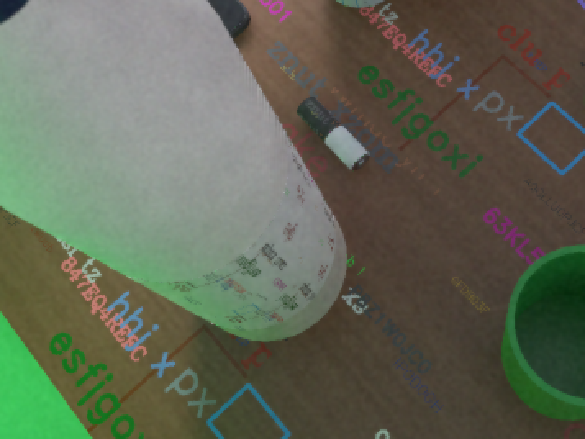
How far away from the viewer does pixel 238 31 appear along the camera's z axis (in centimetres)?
52.4

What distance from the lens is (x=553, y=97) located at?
0.475m

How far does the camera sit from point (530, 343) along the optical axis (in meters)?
0.437

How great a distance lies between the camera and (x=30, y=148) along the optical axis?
233mm

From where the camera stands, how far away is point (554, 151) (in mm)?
466

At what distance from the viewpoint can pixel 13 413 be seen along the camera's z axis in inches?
16.37
